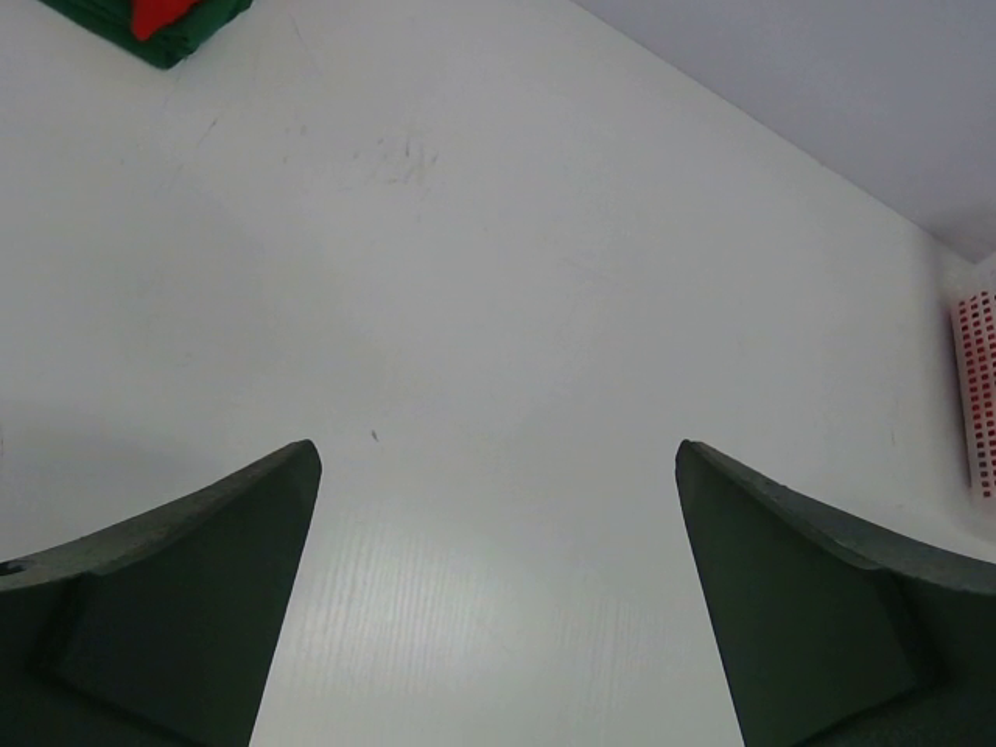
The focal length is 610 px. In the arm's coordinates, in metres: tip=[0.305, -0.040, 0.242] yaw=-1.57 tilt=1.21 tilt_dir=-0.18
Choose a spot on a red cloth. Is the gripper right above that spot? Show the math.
Red cloth: at (143, 27)
Going straight down, the gripper lands at: (320, 512)
Gap right in the image: about -0.126 m
Gap up in the image: about 0.261 m
Image right, in the arm's axes = (cos(yaw), sin(yaw)) = (cos(-1.57), sin(-1.57)) = (0.001, -1.000)
Image up, in the arm's axes = (-sin(yaw), cos(yaw)) = (1.000, 0.001)
Move = gap right * image right + gap up * image up = -0.126 * (0.001, -1.000) + 0.261 * (1.000, 0.001) = (0.261, 0.126) m
New position = tip + move = (0.305, -0.040) + (0.261, 0.126) = (0.566, 0.086) m
Distance to move = sqrt(0.261^2 + 0.126^2) = 0.290 m
Lined up (within 0.02 m)? 0.290 >= 0.02, so no
